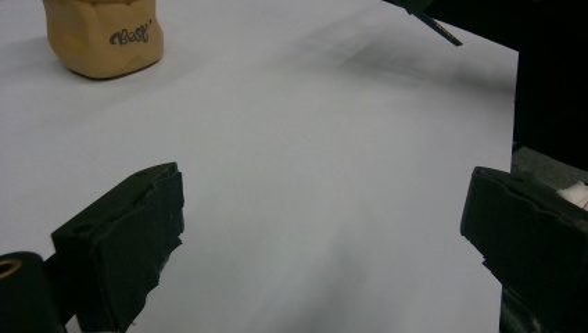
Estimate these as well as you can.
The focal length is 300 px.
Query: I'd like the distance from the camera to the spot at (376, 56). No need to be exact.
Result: 37 centimetres.
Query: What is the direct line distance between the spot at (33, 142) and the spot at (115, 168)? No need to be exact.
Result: 6 centimetres.
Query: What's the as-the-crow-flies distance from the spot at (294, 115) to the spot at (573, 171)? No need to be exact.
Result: 154 centimetres.
